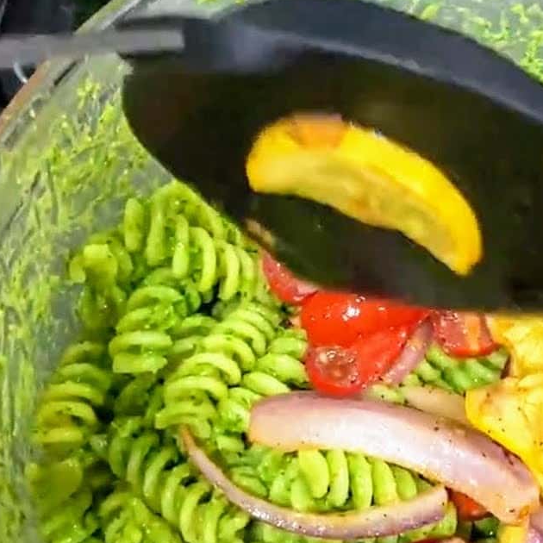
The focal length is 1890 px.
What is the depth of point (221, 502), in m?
0.41
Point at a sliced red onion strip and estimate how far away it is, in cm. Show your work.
Location: (399, 446)
Opposite edges: (256, 404), (537, 487)
Size in pixels = √((537 − 256)² + (487 − 404)²) = 293 px
Physical size ≈ 6.5 cm
Depth = focal length × physical size / size in pixels = 1890 × 6.5 / 293 = 41.9 cm
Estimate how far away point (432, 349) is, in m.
0.44
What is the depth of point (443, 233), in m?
0.36
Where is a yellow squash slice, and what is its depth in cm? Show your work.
Location: (366, 182)
Opposite edges: (259, 134), (480, 235)
Size in pixels = √((480 − 259)² + (235 − 134)²) = 243 px
Physical size ≈ 4.5 cm
Depth = focal length × physical size / size in pixels = 1890 × 4.5 / 243 = 35.0 cm
